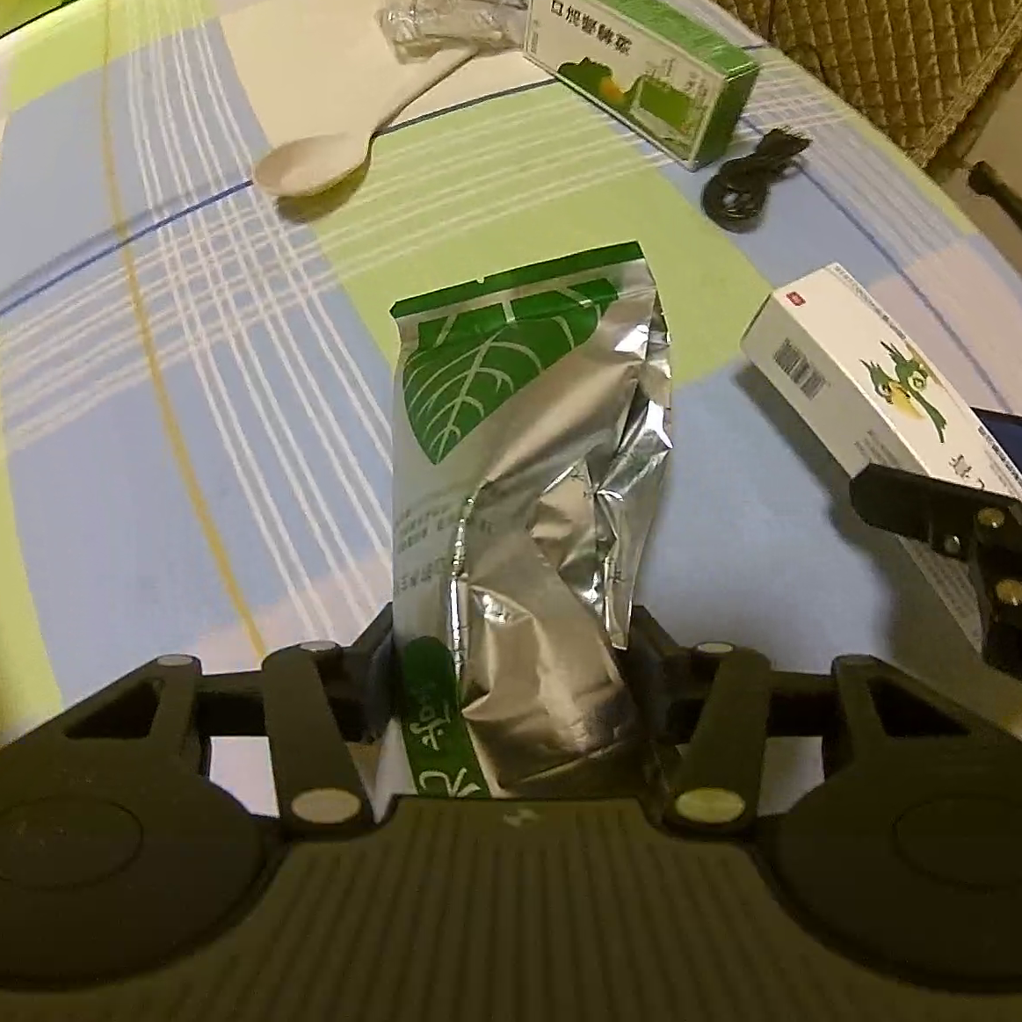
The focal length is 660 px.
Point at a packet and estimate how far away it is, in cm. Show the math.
Location: (533, 445)
Edges: (394, 521), (651, 519)
Span in the image = √((651 - 394)² + (521 - 519)²) = 257 px
Real span ≈ 5.4 cm
Depth = focal length × real span / span in the image = 660 × 5.4 / 257 = 13.9 cm
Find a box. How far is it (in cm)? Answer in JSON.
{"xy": [631, 53], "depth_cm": 24.0}
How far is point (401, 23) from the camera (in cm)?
27.5
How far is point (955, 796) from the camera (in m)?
0.05
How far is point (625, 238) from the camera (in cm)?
24.4
